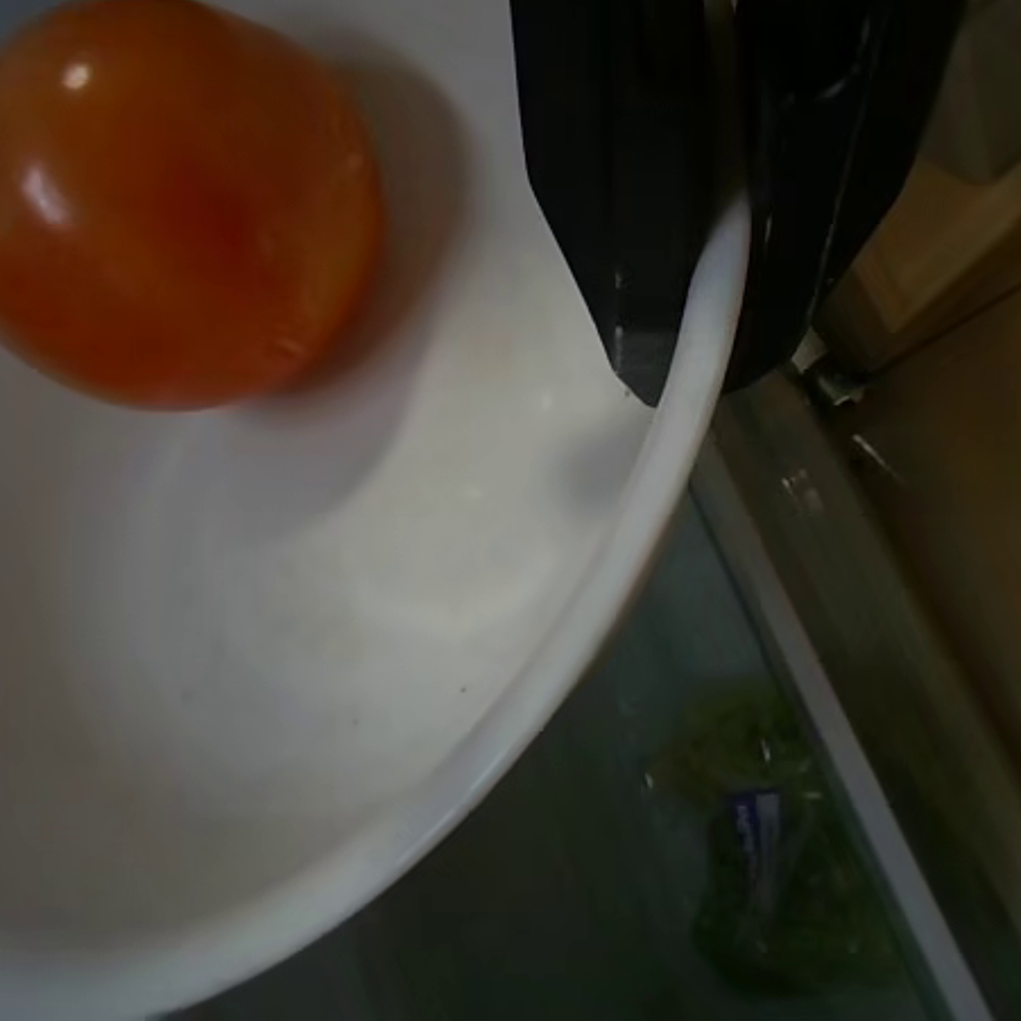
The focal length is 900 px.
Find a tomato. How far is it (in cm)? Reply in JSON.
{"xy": [143, 195], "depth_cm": 11.1}
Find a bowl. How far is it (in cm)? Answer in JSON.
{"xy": [297, 684], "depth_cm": 13.8}
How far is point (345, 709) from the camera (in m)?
0.131
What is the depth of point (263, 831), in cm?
11.6
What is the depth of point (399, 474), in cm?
14.5
